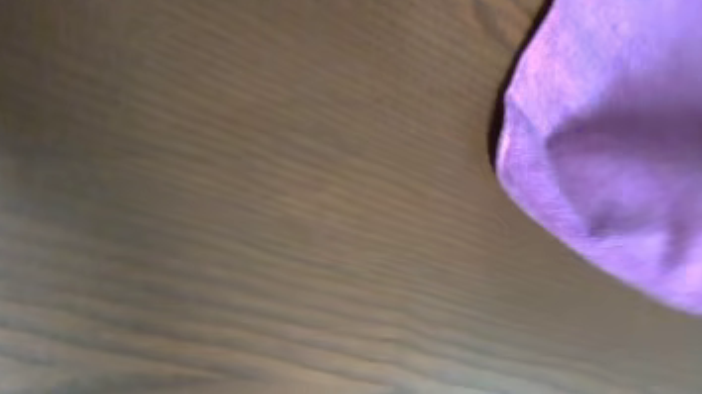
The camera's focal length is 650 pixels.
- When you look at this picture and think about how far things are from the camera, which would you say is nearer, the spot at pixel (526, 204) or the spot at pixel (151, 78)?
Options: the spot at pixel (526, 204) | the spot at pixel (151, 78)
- the spot at pixel (151, 78)
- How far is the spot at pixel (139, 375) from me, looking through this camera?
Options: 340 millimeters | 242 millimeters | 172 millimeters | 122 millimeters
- 242 millimeters
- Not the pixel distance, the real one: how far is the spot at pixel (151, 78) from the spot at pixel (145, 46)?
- 10 millimeters
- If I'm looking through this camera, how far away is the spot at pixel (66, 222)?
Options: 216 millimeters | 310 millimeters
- 216 millimeters
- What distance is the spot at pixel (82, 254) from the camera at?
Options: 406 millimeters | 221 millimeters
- 221 millimeters
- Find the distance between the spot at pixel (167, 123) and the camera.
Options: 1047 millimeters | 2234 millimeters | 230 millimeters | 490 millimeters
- 230 millimeters
